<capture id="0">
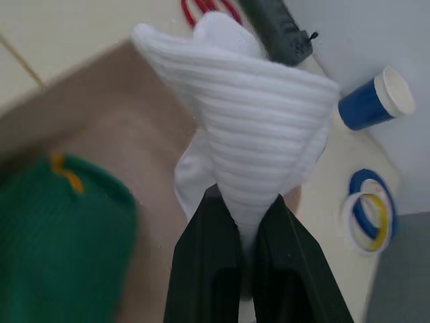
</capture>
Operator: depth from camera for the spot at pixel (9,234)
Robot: It's about 119 mm away.
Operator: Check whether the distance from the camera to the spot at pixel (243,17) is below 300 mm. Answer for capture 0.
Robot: no
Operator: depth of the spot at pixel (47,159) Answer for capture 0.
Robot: Somewhere near 148 mm.
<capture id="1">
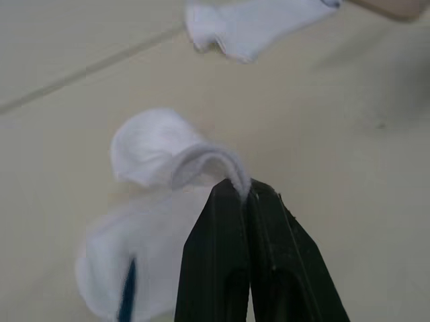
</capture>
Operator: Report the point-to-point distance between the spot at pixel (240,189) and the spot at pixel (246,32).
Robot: ~298 mm
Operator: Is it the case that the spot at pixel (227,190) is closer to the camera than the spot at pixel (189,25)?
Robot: yes
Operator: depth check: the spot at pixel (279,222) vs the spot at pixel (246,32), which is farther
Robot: That's the spot at pixel (246,32).
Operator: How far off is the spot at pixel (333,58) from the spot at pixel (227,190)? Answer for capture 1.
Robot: Estimated: 295 mm.
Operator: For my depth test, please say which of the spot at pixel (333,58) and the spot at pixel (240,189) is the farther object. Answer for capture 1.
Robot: My answer is the spot at pixel (333,58).
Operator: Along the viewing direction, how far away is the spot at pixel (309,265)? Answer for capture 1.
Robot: Roughly 61 mm from the viewpoint.
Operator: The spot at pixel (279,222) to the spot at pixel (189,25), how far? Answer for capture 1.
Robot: 329 mm
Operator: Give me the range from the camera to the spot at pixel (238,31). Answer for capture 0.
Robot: 92 mm from the camera.
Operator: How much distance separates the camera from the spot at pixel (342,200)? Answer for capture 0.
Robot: The camera is 411 mm from the spot at pixel (342,200).
